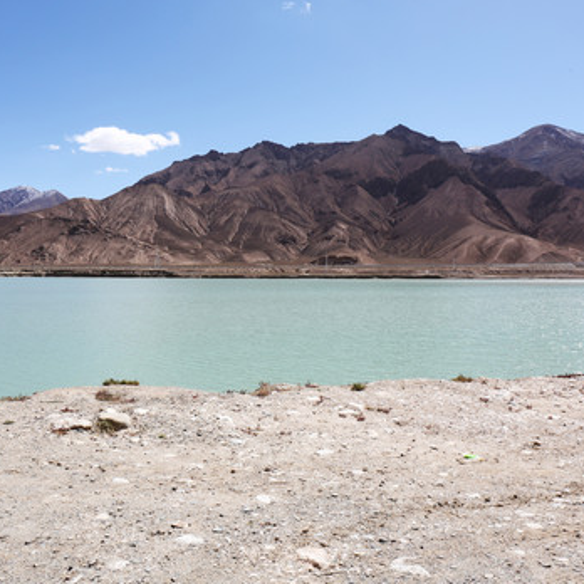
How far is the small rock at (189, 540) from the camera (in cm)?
638.7
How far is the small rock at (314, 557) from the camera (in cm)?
595.7
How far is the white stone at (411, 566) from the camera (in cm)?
568.8
